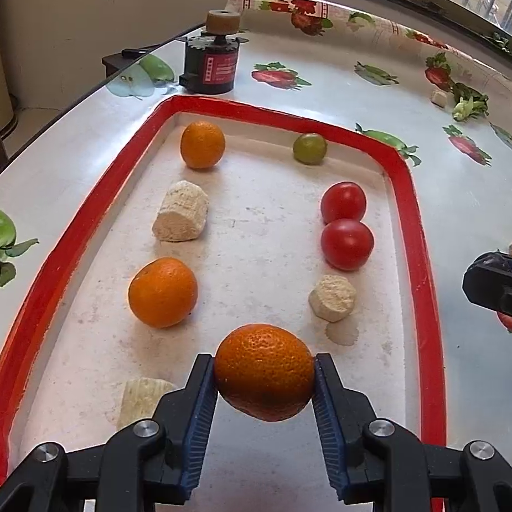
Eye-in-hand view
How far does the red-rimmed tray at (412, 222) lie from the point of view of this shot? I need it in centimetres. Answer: approx. 22.3 cm
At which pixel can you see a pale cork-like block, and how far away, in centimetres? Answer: (180, 219), 18.6 cm
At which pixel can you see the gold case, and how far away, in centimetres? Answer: I can't find the gold case in this picture.
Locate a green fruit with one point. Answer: (309, 148)
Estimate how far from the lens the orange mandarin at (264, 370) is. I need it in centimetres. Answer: approx. 10.5 cm
